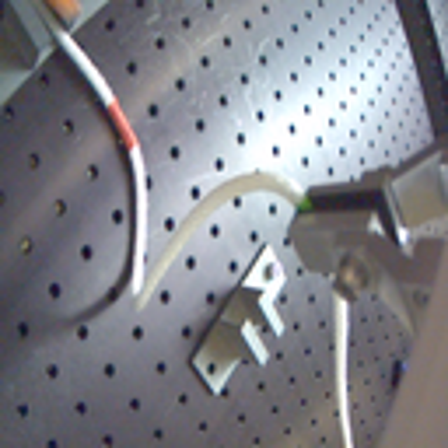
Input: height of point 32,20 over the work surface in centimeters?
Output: Its height is 2.8 cm.
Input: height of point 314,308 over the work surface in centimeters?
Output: It's 0.0 cm up.
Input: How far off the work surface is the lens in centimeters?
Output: It's 20.9 cm up.
